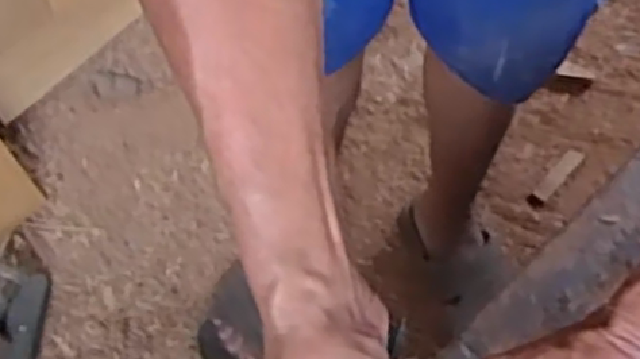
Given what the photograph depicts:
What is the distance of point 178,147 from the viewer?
125.5 centimetres

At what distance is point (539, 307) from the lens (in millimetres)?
539

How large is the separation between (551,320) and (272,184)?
0.731 ft

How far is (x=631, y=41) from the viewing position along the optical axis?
1382 millimetres

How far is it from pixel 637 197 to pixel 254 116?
29.1cm

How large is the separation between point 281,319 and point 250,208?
0.051 m

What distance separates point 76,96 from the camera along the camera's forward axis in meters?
1.253

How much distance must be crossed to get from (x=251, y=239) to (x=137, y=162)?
0.866 meters

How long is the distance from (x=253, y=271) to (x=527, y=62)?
46.1 centimetres

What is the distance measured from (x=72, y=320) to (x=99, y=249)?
104mm

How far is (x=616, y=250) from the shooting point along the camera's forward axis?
0.561 metres

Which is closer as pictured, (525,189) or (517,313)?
(517,313)

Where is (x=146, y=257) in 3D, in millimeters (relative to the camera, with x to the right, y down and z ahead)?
(-227, 102, 1182)

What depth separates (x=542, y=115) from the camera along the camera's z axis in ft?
4.343

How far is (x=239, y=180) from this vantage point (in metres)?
0.397

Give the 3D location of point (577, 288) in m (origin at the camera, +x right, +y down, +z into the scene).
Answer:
(0.152, 0.065, 0.547)

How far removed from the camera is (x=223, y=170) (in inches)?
15.67

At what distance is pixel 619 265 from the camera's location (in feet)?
1.828

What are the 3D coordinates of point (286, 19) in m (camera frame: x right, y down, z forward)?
(-0.014, -0.067, 0.397)
